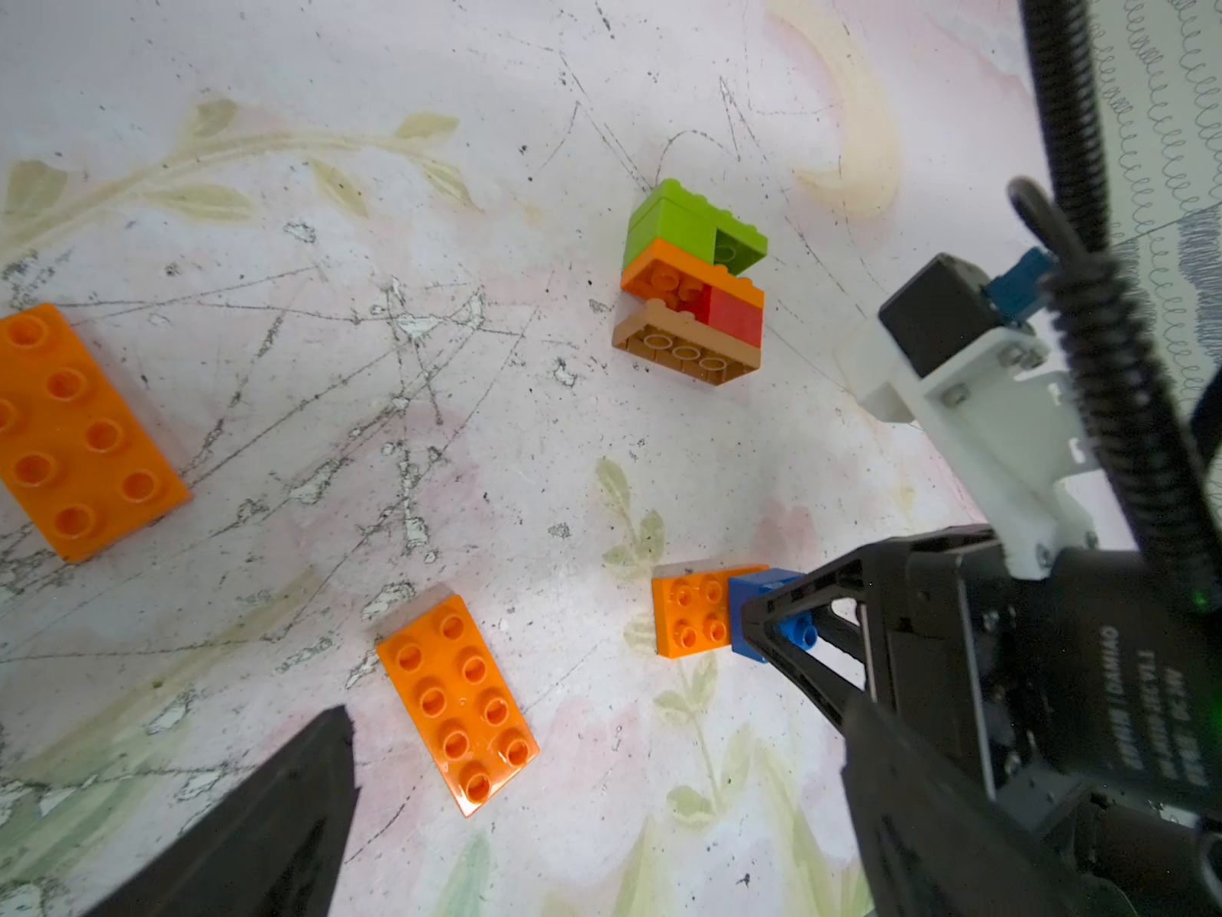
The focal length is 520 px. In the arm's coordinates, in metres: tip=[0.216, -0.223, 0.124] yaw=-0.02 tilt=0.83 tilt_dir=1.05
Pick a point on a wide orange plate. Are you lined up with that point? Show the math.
Wide orange plate: pixel (45, 432)
Going straight down, the gripper lands at: (469, 660)
Error right in the image ~ -0.122 m
Error up in the image ~ 0.064 m
Image right, in the arm's axes = (cos(yaw), sin(yaw)) = (cos(-0.02), sin(-0.02)) = (1.000, -0.020)
Image up, in the arm's axes = (-sin(yaw), cos(yaw)) = (0.020, 1.000)
Move = error right * image right + error up * image up = -0.122 * (1.000, -0.020) + 0.064 * (0.020, 1.000) = (-0.121, 0.066) m
Target = tip + move = (0.216, -0.223) + (-0.121, 0.066) = (0.095, -0.157) m
Distance to move = sqrt((-0.121)**2 + 0.066**2) = 0.138 m
Lined up (within 0.02 m)? 0.138 >= 0.02, so no
